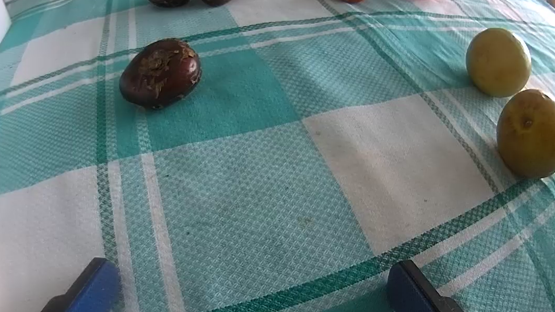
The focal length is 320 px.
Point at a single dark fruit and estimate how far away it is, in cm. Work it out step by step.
Location: (161, 73)
Edges: (130, 102), (192, 48)
Span in the image = √((192 − 130)² + (102 − 48)²) = 82 px
True span ≈ 4.1 cm
Depth = focal length × true span ÷ span in the image = 320 × 4.1 ÷ 82 = 16.0 cm
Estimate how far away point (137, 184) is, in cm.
13.4
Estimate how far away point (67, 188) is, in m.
0.131
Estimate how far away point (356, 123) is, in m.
0.155
